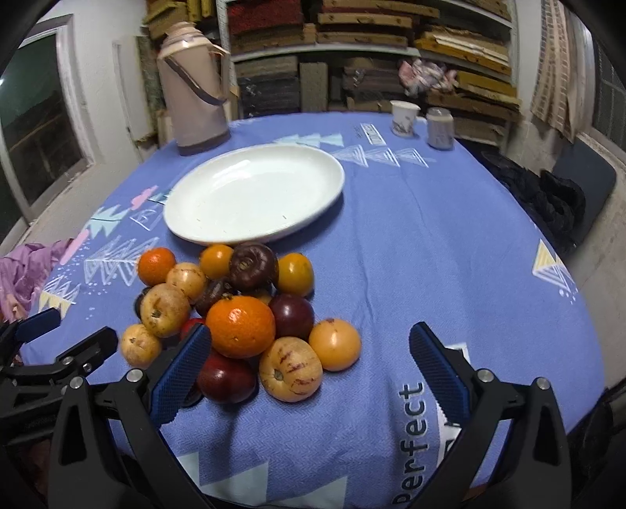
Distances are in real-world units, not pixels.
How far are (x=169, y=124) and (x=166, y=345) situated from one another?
5.545 feet

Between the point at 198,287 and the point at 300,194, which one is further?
the point at 300,194

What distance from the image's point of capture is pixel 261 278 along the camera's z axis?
181 mm

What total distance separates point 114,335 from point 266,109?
62.23 inches

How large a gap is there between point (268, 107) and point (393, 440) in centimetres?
164.4

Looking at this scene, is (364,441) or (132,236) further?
(132,236)

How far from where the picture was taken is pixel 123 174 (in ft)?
3.744

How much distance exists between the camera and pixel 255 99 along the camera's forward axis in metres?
1.270

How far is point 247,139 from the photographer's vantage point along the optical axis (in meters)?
0.549

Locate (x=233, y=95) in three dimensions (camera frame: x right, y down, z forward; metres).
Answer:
(-0.472, -1.009, 1.193)

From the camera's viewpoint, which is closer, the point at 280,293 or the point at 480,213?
the point at 280,293

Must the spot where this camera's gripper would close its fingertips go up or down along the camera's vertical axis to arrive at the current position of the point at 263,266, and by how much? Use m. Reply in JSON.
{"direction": "up", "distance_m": 0.030}

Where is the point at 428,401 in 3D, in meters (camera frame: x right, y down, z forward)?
(0.086, 0.104, 0.136)

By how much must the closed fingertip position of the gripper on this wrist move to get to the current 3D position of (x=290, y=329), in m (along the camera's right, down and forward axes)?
(-0.014, 0.014, 0.036)

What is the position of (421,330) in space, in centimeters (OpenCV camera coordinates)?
(5.0, 3.2, 9.5)

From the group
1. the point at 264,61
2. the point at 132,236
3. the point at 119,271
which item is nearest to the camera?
the point at 119,271

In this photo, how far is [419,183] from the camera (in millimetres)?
347

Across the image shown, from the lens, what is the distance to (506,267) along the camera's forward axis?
0.213 m

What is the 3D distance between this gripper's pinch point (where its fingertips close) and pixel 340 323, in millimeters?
46

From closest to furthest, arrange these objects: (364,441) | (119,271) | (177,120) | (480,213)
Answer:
(364,441)
(119,271)
(480,213)
(177,120)

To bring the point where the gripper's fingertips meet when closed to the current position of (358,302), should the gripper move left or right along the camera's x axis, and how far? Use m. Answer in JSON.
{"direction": "right", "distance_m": 0.043}

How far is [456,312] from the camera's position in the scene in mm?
187

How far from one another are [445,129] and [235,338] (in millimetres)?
556

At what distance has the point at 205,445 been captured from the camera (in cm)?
12.2

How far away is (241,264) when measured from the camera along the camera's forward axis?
18.7 centimetres

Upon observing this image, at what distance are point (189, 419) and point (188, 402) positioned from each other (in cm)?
1.6

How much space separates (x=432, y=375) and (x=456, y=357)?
0.044 ft
